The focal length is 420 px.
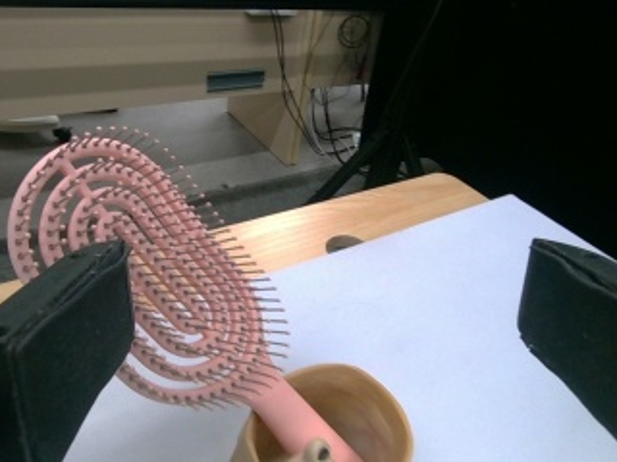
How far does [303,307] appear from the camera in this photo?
0.35 m

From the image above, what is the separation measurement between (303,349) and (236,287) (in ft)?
0.47

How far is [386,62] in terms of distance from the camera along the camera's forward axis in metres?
1.42

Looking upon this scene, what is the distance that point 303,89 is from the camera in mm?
1563

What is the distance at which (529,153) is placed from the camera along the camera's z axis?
1.25 meters

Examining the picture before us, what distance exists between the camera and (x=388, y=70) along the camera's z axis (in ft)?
4.68

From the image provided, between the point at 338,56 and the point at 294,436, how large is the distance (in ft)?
5.18

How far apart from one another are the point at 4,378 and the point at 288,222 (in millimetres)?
415

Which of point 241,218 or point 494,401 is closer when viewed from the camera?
point 494,401

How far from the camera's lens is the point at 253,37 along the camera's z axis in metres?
1.34

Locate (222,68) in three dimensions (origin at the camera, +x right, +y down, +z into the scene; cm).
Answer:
(-28.3, -53.4, 135.3)

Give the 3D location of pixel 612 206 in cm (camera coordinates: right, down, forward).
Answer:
(76.0, -6.1, 109.5)

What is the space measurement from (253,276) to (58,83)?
108.0 centimetres

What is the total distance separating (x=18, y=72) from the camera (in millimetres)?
1040

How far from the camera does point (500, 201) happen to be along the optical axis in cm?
53.8

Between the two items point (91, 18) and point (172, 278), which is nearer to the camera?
point (172, 278)

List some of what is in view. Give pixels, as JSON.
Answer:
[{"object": "pink hairbrush", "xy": [153, 280]}]

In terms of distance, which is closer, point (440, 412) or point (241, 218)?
point (440, 412)
